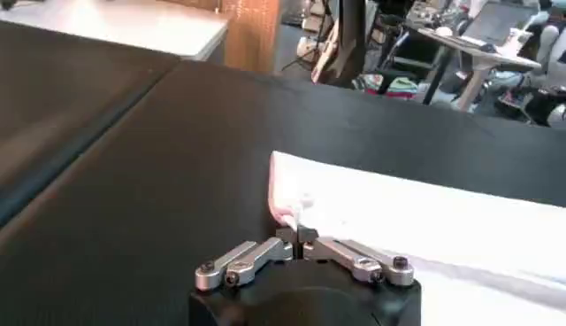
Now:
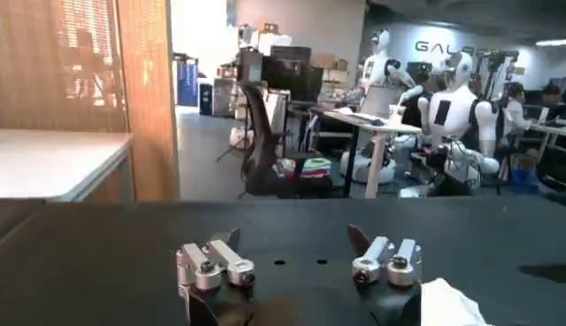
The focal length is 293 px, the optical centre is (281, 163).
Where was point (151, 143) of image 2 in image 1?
[247, 29]
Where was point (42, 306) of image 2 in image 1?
[224, 141]
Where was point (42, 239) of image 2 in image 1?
[195, 88]
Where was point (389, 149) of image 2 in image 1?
[485, 85]
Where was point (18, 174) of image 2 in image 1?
[145, 30]
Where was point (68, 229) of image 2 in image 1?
[214, 85]
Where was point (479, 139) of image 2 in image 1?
out of view
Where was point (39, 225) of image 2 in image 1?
[187, 76]
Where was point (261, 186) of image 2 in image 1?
hidden
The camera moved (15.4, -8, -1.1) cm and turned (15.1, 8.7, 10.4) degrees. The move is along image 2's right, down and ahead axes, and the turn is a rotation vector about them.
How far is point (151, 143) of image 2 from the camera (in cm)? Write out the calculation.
Same point in image 1: (247, 29)
Lens distortion: small
Corrected for the turn = (247, 29) rotated by (-15.1, -8.7, -10.4) degrees = (189, 123)
Shift in x = 189 - 151 = 38 px
Pixels from centre = 189 - 281 = -92 px
Depth = (focal length * move right - pixels from centre * move ahead) / shift = (293 * 15.4 - (-92) * (-1.1)) / 38 = (4512.2 - 101.2) / 38 = 4411 / 38 = 116.1 cm
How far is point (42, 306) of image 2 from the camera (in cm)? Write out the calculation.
Same point in image 1: (224, 141)
Lens distortion: small
Corrected for the turn = (224, 141) rotated by (-15.1, -8.7, -10.4) degrees = (178, 235)
Shift in x = 178 - 42 = 136 px
Pixels from centre = 178 - 281 = -103 px
Depth = (focal length * move right - pixels from centre * move ahead) / shift = (293 * 15.4 - (-103) * (-1.1)) / 136 = (4512.2 - 113.3) / 136 = 4398.9 / 136 = 32.3 cm
